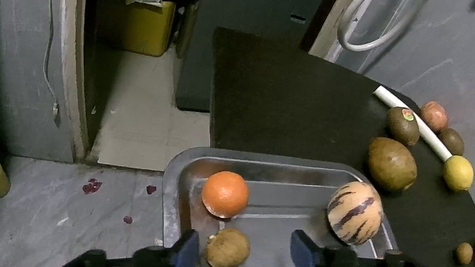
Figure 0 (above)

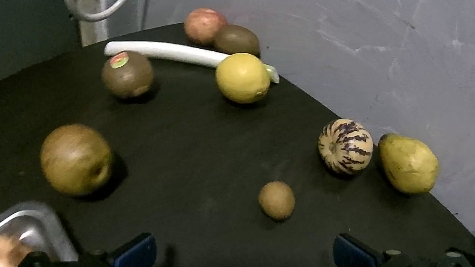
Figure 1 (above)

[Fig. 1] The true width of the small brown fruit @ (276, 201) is 1.1 in.
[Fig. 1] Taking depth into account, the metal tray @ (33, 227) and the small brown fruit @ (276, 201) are 7.6 in apart.
